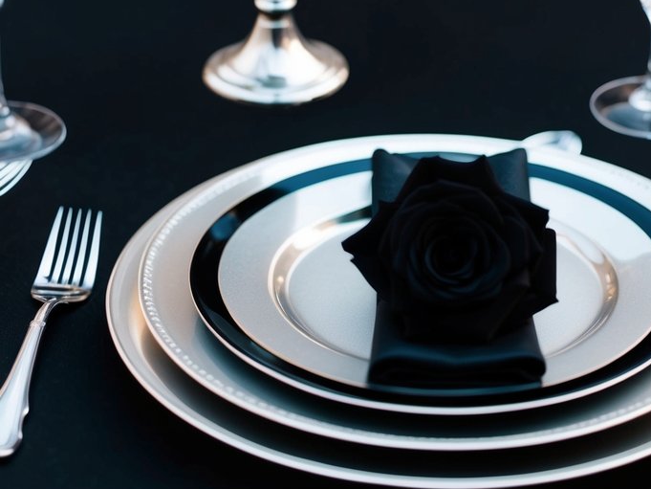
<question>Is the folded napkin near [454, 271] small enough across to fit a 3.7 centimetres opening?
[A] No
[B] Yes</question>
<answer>[A] No</answer>
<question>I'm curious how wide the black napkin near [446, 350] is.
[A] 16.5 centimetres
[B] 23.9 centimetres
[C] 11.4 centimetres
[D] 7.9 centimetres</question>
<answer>[D] 7.9 centimetres</answer>
